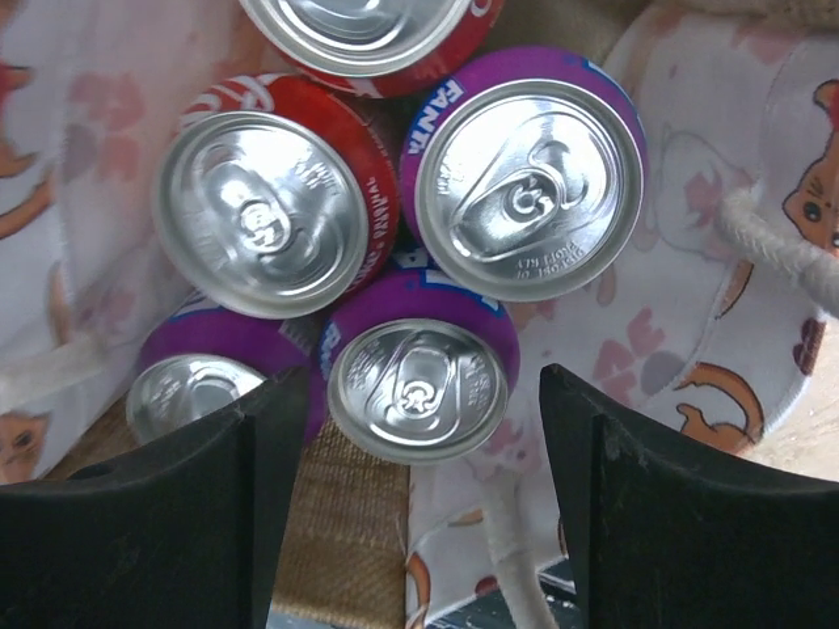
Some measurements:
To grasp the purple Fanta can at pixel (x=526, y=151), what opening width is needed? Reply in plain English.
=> Width-wise, the purple Fanta can at pixel (x=526, y=151) comes in at 5.9 cm.
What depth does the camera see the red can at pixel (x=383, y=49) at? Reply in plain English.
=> The red can at pixel (x=383, y=49) has a depth from the camera of 10.9 cm.
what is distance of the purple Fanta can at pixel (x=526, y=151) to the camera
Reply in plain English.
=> From the viewpoint of this photo, the purple Fanta can at pixel (x=526, y=151) is 11.9 cm away.
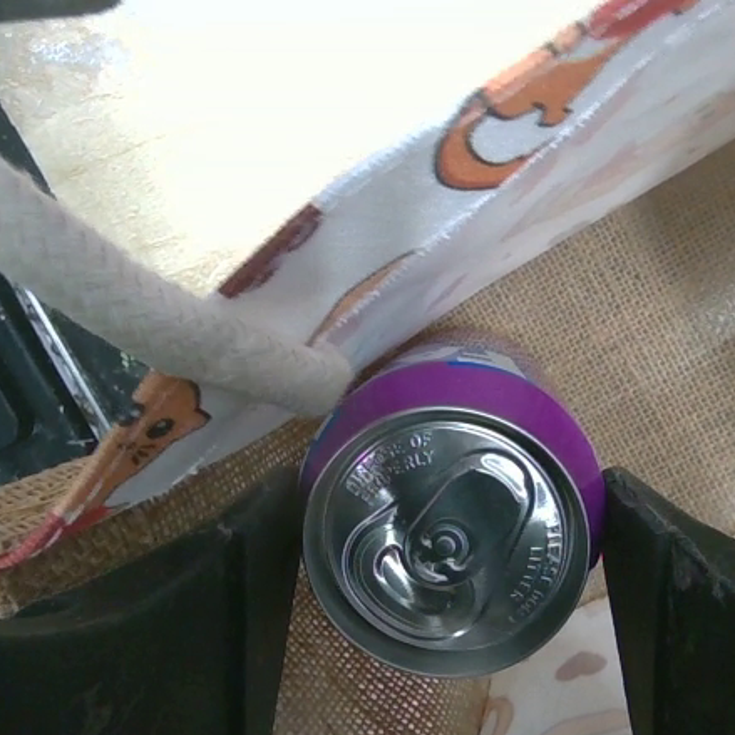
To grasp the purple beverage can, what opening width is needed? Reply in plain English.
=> Width-wise, the purple beverage can comes in at 5.8 cm.
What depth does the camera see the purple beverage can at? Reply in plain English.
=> The purple beverage can has a depth from the camera of 11.7 cm.
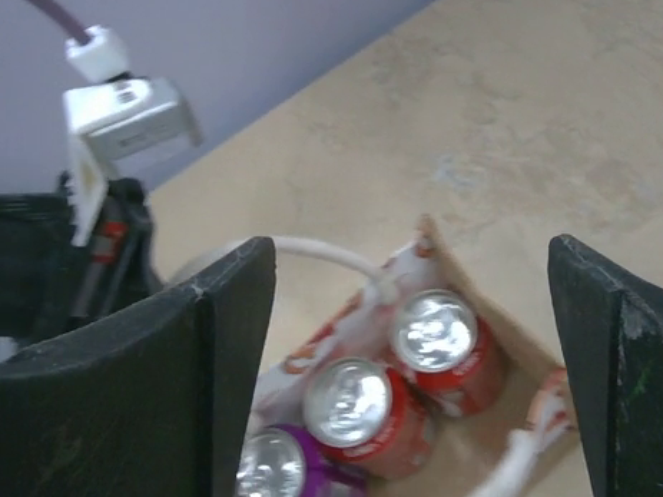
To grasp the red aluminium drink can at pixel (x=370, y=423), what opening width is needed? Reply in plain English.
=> Width-wise, the red aluminium drink can at pixel (x=370, y=423) comes in at 5.8 cm.
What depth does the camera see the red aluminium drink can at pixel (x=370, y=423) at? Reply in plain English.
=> The red aluminium drink can at pixel (x=370, y=423) has a depth from the camera of 33.4 cm.
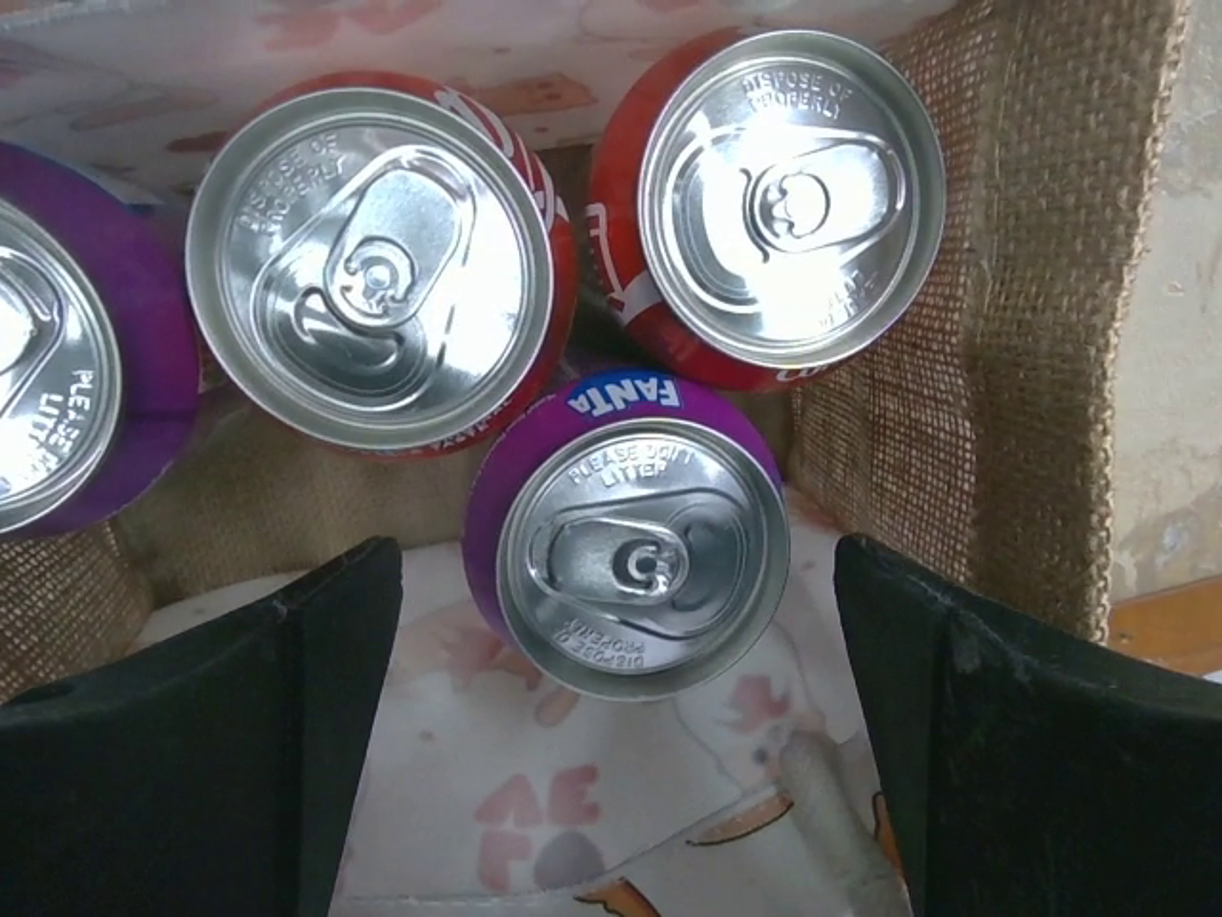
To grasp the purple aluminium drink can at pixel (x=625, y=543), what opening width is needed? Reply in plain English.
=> Width-wise, the purple aluminium drink can at pixel (x=625, y=543) comes in at 6.2 cm.
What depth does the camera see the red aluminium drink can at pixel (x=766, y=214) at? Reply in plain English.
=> The red aluminium drink can at pixel (x=766, y=214) has a depth from the camera of 12.3 cm.
